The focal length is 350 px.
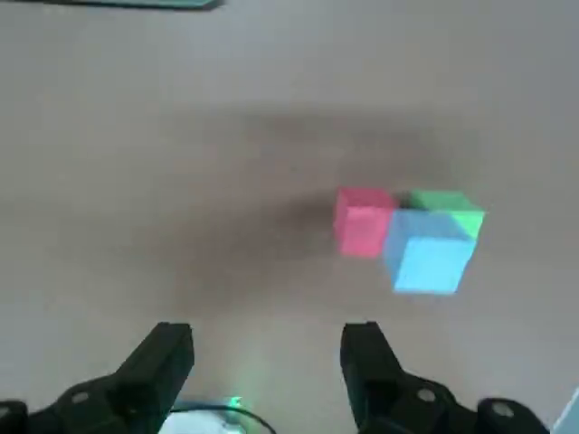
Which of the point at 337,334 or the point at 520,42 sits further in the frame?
the point at 337,334

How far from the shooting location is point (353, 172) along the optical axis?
410 mm

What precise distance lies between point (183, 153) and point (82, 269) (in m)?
0.22

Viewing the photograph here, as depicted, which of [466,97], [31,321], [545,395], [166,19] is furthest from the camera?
[545,395]

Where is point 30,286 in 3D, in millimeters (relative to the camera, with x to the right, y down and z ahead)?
(-351, 88, 464)

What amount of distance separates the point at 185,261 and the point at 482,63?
1.355 feet

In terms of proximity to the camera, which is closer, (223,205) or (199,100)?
(199,100)

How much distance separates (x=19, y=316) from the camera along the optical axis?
1.593 ft

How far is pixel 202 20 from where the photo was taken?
0.34m

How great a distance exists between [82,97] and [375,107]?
311 millimetres

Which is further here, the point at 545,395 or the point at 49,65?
the point at 545,395

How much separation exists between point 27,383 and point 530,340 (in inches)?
31.00

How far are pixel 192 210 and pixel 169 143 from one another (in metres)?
0.08

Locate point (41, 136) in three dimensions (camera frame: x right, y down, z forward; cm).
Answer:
(-27.6, -9.2, 38.0)

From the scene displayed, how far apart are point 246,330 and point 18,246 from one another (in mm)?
315

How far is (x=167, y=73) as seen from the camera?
14.08 inches

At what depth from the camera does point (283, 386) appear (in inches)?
22.22

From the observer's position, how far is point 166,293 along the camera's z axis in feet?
1.56

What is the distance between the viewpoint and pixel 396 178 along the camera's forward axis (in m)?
0.42

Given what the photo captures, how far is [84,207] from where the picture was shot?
1.372ft

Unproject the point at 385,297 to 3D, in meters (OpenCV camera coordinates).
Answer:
(0.132, 0.109, 0.493)

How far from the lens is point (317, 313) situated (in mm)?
501

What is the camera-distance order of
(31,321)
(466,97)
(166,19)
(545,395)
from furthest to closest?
(545,395), (31,321), (466,97), (166,19)
